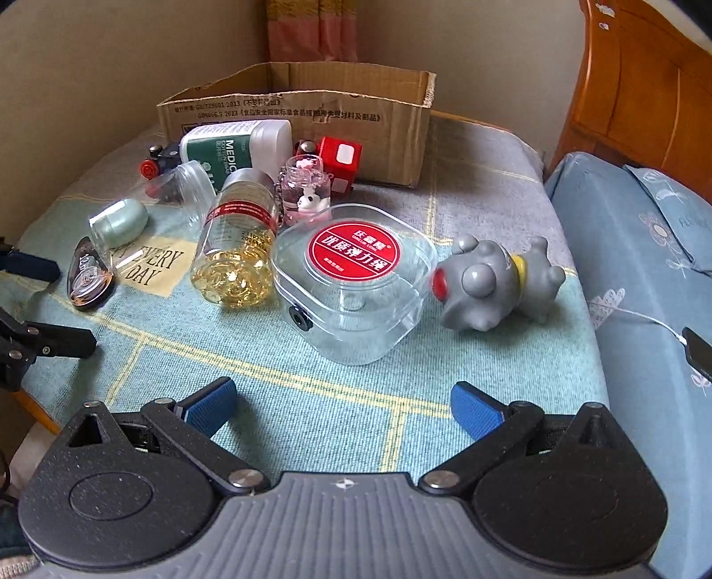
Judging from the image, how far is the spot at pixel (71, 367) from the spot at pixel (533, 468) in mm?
223 mm.
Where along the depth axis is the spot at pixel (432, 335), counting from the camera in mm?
171 mm.
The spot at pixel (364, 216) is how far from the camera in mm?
172 mm.
